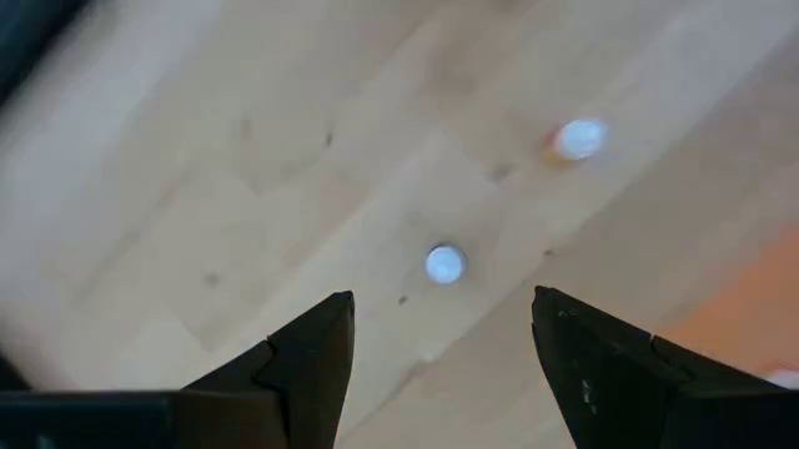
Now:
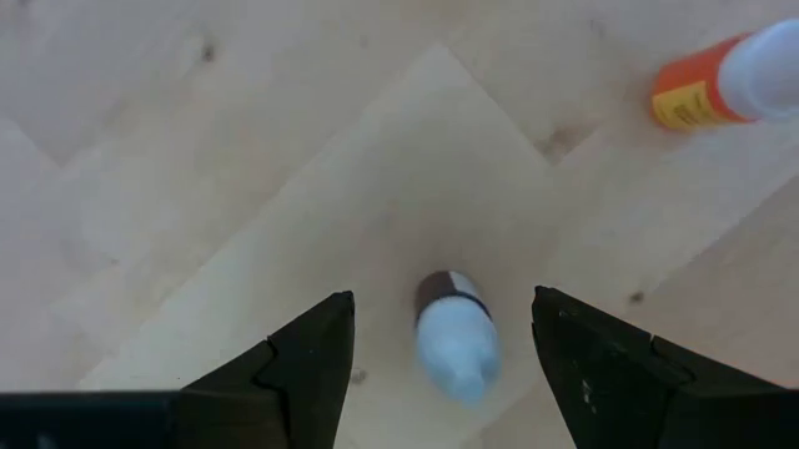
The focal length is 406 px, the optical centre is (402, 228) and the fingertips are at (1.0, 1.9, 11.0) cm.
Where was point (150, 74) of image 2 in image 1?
[302, 154]
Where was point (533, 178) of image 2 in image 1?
[487, 192]
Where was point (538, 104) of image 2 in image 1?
[487, 155]
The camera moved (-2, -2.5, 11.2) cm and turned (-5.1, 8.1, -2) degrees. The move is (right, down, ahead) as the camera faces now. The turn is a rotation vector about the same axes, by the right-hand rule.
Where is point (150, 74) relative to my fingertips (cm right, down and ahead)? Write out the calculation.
Match in image 1: (302, 154)
Lens distortion: small
With the camera's turn undone = (302, 154) rotated by (5.1, -8.1, 2) degrees = (239, 107)
Parallax in x = 239 − 150 = 89 px
Pixels from centre = 239 − 402 = -163 px
Depth = (focal length × move right − pixels from centre × move ahead) / parallax = (406 × (-2) − (-163) × 11.2) / 89 = (-812 − (-1825.6)) / 89 = 1013.6 / 89 = 11.4 cm
Right of the camera ≈ -7.2 cm
Down from the camera ≈ -4.4 cm
From the fingertips = (right, down, depth) − fingertips = (-7.2, -4.4, 11.4) − (1.0, 1.9, 11.0) = (-8.2, -6.3, 0.4) cm
Between the fingers? no
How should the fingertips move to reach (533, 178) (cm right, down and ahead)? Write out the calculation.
Match in image 1: (487, 192)
Lens distortion: small
With the camera's turn undone = (487, 192) rotated by (5.1, -8.1, 2) degrees = (431, 158)
Parallax in x = 431 − 533 = -102 px
Pixels from centre = 431 − 402 = 29 px
Depth = (focal length × move right − pixels from centre × move ahead) / parallax = (406 × (-2) − 29 × 11.2) / (-102) = (-812 − 324.8) / (-102) = -1136.8 / (-102) = 11.1 cm
Right of the camera = (x − centre x) × depth / focal length = (533 − 402) × 11.1 / 406 = 3.6 cm
Down from the camera = (y − centre y) × depth / focal length = (178 − 228) × 11.1 / 406 = -1.4 cm
From the fingertips = (right, down, depth) − fingertips = (3.6, -1.4, 11.1) − (1.0, 1.9, 11.0) = (2.6, -3.3, 0.1) cm
Between the fingers? no
